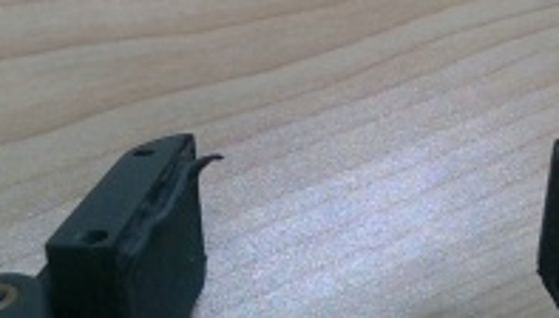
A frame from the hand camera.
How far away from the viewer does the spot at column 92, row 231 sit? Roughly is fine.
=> Approx. 3 inches.
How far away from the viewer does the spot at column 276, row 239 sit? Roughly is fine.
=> Approx. 4 inches.
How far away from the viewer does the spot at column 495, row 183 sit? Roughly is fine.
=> Approx. 5 inches.
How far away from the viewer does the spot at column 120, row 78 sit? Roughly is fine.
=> Approx. 5 inches.
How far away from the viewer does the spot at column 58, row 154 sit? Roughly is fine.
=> Approx. 5 inches.
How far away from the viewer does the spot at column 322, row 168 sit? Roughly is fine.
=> Approx. 5 inches.
